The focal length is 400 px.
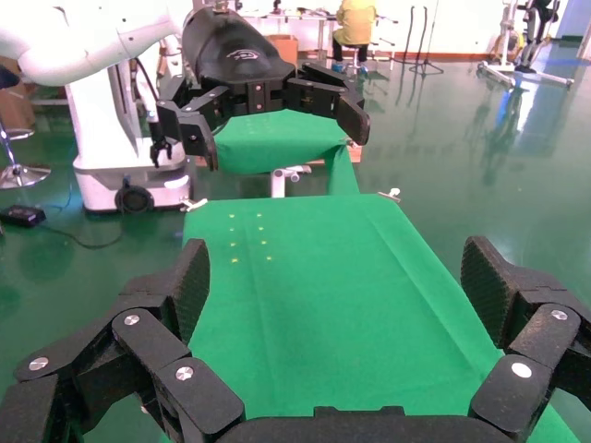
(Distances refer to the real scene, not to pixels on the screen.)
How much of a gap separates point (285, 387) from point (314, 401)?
4.9 cm

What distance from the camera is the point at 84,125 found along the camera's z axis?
1.73 meters

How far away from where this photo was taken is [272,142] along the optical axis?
56.86 inches

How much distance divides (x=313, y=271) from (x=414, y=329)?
0.23 m

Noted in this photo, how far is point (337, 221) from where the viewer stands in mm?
984

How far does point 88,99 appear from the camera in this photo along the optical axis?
1.68 metres

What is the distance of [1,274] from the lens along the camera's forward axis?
1.57m

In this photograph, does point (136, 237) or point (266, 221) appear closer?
point (266, 221)

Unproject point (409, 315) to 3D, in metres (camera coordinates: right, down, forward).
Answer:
(0.207, 0.170, 0.720)

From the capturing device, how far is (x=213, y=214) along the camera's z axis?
1.02 meters

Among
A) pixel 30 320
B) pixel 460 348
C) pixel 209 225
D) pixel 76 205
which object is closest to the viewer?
pixel 460 348

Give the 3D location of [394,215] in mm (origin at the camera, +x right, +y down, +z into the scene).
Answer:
(249, -15, 999)

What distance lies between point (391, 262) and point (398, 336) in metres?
0.20

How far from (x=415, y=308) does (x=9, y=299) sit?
4.720 feet

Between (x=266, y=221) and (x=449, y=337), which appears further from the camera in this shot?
(x=266, y=221)

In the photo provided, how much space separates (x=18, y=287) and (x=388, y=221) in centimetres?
137.7

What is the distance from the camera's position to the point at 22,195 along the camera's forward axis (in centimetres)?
205.3

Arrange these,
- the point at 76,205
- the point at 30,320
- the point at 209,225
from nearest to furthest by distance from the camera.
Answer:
the point at 209,225 → the point at 30,320 → the point at 76,205

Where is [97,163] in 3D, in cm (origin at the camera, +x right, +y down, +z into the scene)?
(-87.4, -25.5, 181.4)

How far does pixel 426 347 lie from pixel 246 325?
308 mm

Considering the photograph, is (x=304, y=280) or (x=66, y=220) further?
(x=66, y=220)

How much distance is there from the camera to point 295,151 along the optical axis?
1.47m

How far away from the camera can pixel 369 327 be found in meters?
0.70
